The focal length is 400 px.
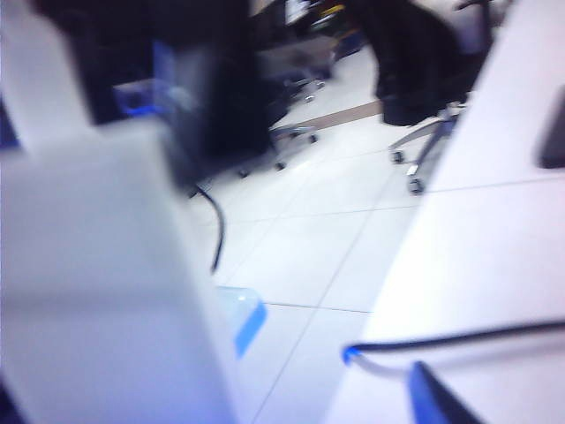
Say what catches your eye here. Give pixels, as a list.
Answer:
- charger (98, 283)

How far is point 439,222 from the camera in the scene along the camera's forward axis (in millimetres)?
386

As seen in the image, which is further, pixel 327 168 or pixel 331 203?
pixel 327 168

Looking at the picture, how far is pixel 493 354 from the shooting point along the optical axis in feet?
0.834

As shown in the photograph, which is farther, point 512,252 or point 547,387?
point 512,252

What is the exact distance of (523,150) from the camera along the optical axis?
419 mm

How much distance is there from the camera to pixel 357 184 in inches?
87.14

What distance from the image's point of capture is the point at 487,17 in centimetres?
149.0

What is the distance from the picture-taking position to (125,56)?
14.5cm

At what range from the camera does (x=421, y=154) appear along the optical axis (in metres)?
1.936

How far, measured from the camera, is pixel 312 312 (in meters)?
1.532

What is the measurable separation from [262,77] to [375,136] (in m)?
2.613

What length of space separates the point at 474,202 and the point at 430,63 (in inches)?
54.10

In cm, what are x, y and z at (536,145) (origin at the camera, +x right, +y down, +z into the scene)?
(25.7, -6.8, 41.7)

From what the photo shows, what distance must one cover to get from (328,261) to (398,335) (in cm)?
145.8

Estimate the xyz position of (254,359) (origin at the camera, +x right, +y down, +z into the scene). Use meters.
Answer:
(-0.120, 0.541, 1.469)

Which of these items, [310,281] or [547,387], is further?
[310,281]

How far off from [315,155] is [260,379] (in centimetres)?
183.0
